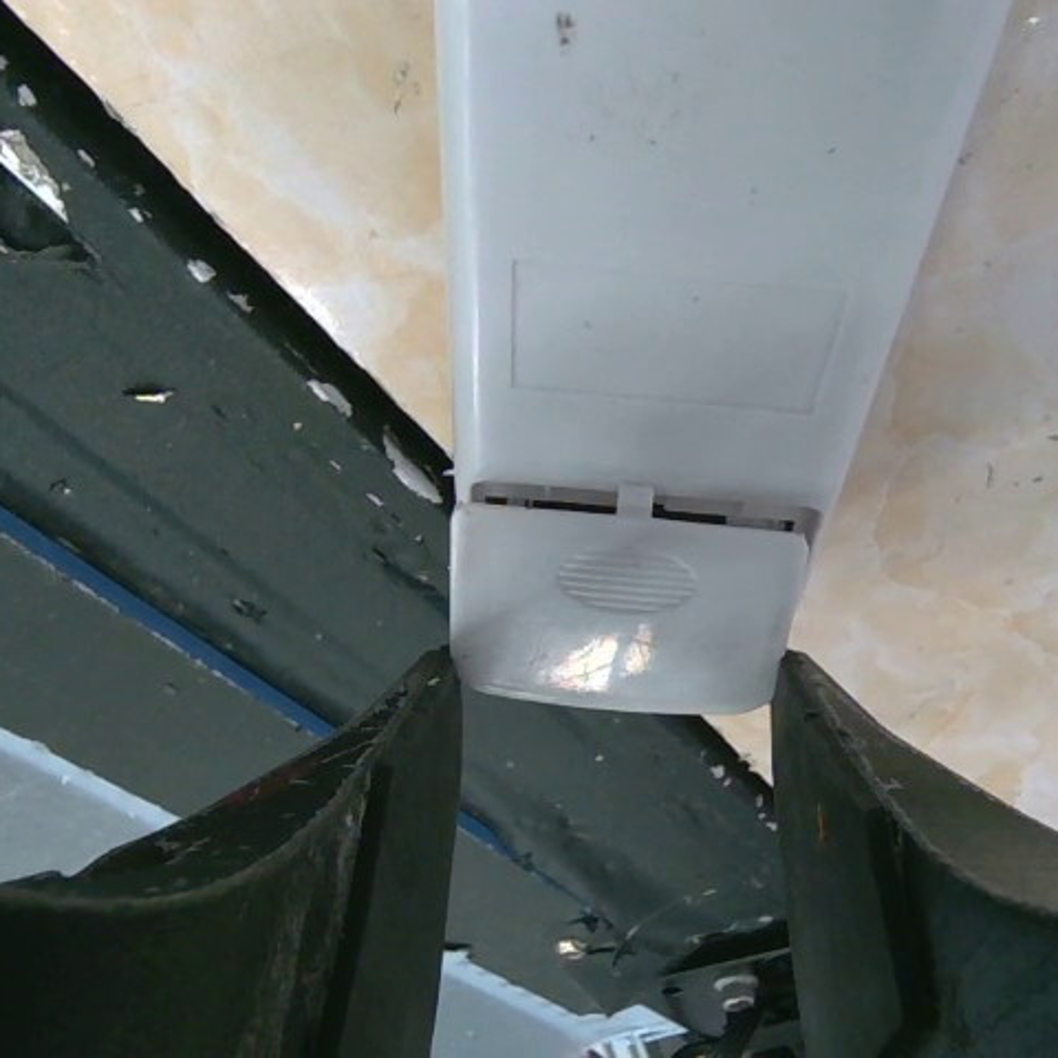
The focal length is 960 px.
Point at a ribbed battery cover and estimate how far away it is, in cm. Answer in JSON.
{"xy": [629, 594], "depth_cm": 13.5}
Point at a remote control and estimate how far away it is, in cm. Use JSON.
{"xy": [706, 243], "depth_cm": 10.2}
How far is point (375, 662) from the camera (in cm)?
18.5
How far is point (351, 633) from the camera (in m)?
0.179
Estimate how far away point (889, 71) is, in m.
0.091
